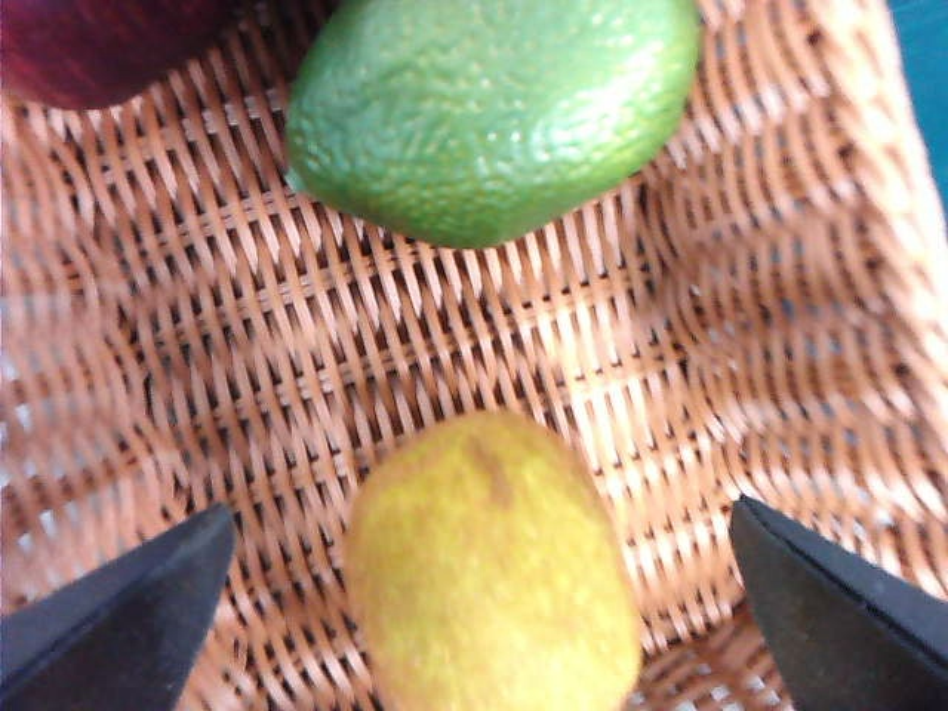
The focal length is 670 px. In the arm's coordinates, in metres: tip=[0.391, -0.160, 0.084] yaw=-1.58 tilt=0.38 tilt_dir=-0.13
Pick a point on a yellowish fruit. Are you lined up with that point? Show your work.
Yellowish fruit: pixel (489, 569)
Where the gripper would land: (489, 513)
Gap right in the image: about 0.000 m
Gap up in the image: about -0.010 m
Image right, in the arm's axes = (cos(yaw), sin(yaw)) = (cos(-1.58), sin(-1.58)) = (-0.009, -1.000)
Image up, in the arm's axes = (-sin(yaw), cos(yaw)) = (1.000, -0.009)
Move = gap right * image right + gap up * image up = 0.000 * (-0.009, -1.000) + (-0.010) * (1.000, -0.009) = (-0.010, 0.000) m
Goal = tip + move = (0.391, -0.160) + (-0.010, 0.000) = (0.381, -0.160) m
Length of the move = sqrt((-0.010)^2 + 0.000^2) = 0.010 m
Lined up (within 0.02 m)? 0.010 < 0.02, so yes
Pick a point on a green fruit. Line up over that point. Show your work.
Green fruit: pixel (489, 120)
Where the gripper would land: (489, 513)
Gap right in the image: about 0.000 m
Gap up in the image: about 0.073 m
Image right, in the arm's axes = (cos(yaw), sin(yaw)) = (cos(-1.58), sin(-1.58)) = (-0.009, -1.000)
Image up, in the arm's axes = (-sin(yaw), cos(yaw)) = (1.000, -0.009)
Move = gap right * image right + gap up * image up = 0.000 * (-0.009, -1.000) + 0.073 * (1.000, -0.009) = (0.073, -0.001) m
Goal = tip + move = (0.391, -0.160) + (0.073, -0.001) = (0.464, -0.161) m
Length of the move = sqrt(0.073^2 + (-0.001)^2) = 0.073 m
Lined up to begin with (within 0.02 m)? 0.073 >= 0.02, so no
